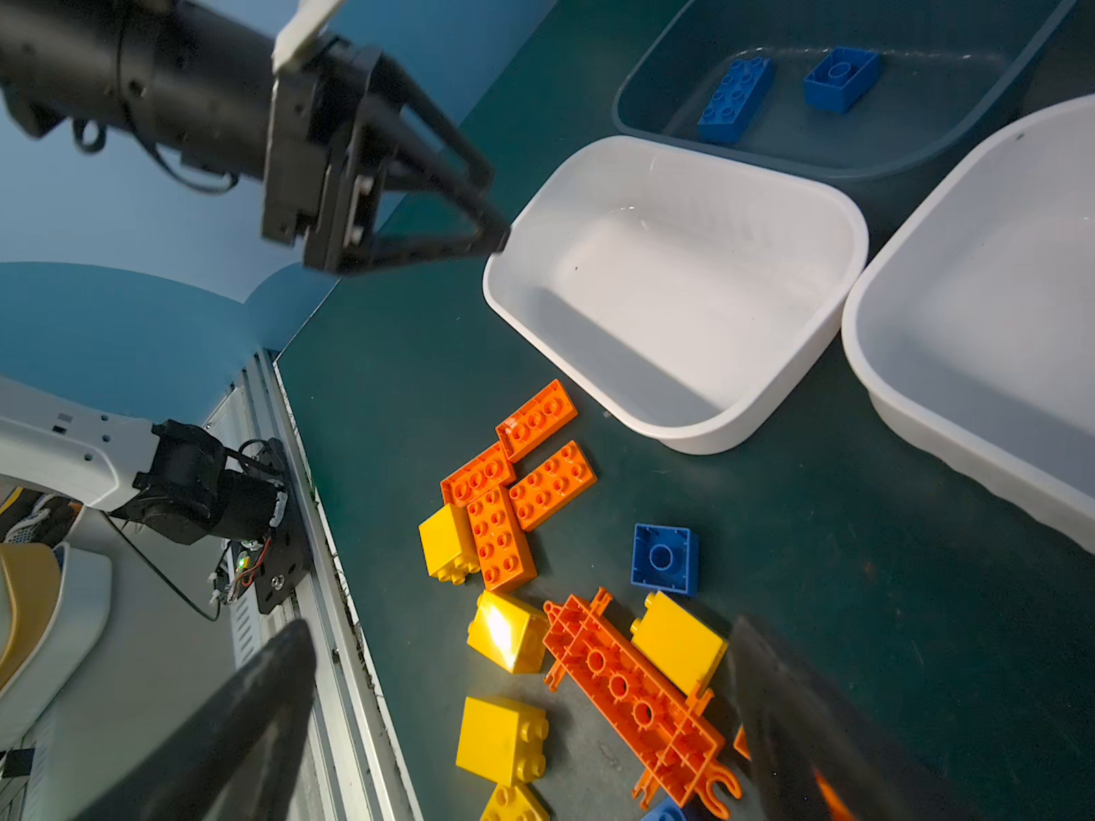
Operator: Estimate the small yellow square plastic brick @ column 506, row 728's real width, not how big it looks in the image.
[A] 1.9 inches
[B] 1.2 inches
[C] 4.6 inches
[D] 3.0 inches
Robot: A
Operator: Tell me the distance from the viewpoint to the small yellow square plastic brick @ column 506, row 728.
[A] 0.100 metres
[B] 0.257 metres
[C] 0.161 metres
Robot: B
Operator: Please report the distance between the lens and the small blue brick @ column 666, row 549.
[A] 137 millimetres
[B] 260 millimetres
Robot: B
